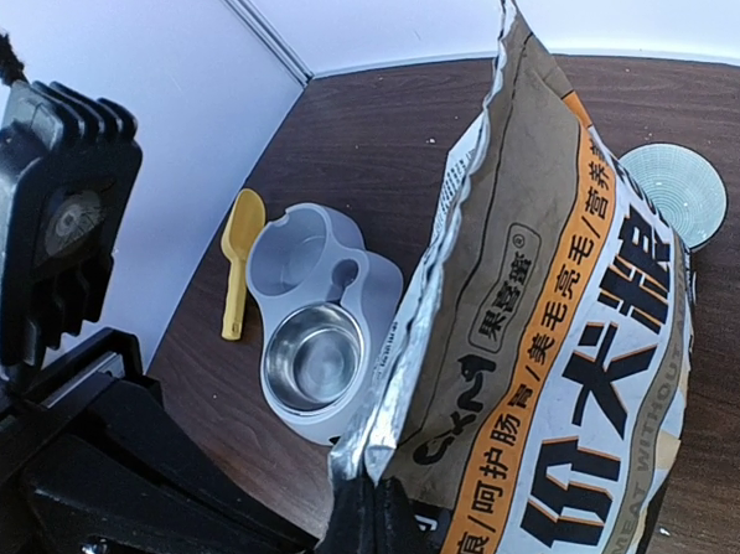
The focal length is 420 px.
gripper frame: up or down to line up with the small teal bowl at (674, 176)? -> Up
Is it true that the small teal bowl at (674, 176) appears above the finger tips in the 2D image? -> Yes
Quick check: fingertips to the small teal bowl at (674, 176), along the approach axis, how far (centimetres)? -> 25.3 cm
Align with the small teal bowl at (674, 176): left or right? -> Right
